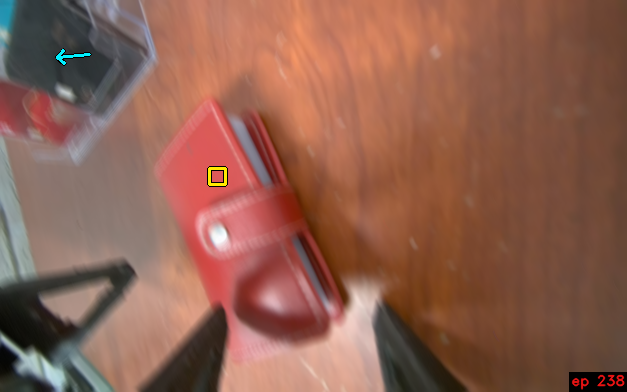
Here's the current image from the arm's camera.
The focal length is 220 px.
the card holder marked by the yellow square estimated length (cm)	10.5
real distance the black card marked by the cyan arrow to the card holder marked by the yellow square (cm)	15.2
